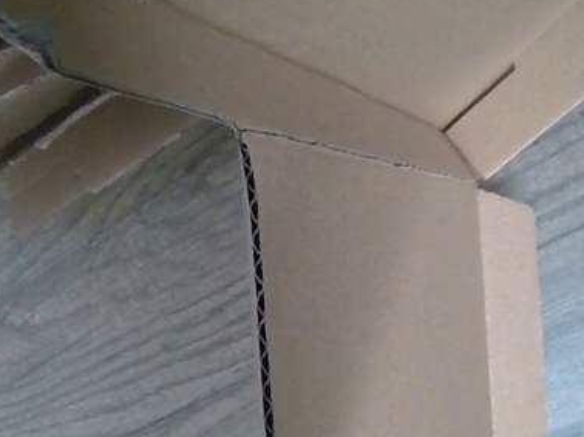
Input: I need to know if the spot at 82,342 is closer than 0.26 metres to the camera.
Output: No
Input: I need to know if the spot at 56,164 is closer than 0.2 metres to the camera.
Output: No
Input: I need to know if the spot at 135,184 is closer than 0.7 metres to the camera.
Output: Yes
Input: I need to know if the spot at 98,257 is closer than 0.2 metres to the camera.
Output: No
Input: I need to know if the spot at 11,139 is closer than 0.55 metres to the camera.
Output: Yes
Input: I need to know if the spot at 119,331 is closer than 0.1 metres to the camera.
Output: No
